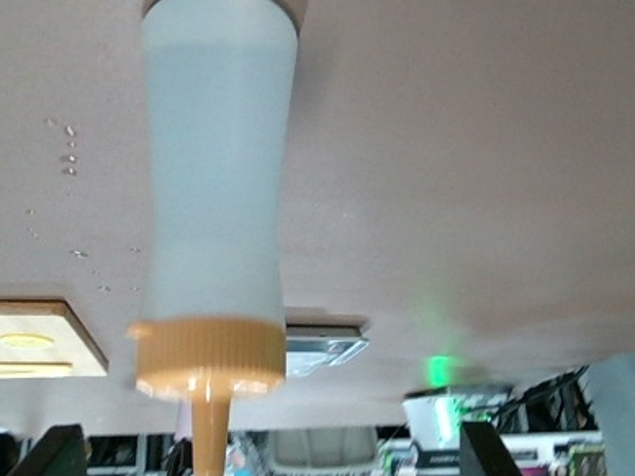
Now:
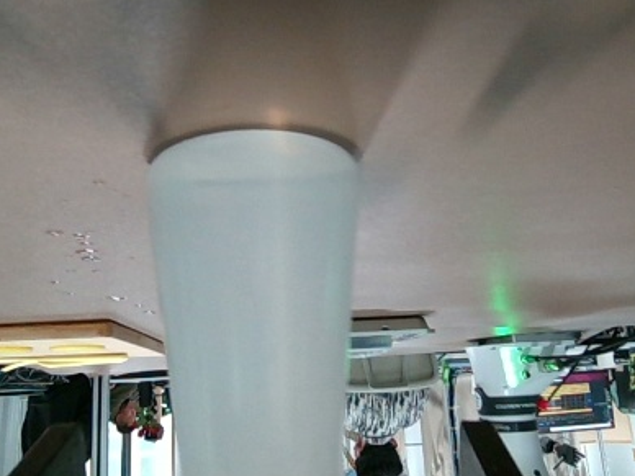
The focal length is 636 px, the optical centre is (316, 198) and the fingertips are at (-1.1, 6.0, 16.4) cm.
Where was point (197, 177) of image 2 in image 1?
[180, 32]
